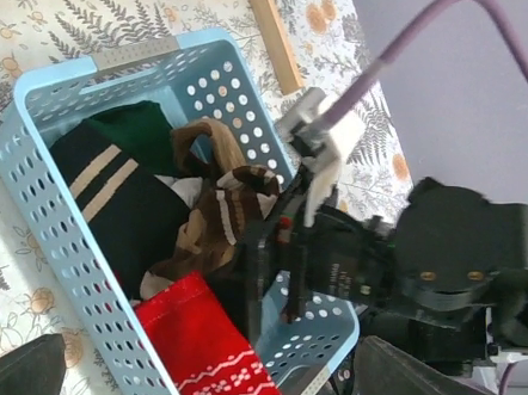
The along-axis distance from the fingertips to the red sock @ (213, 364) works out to 9.9 cm.
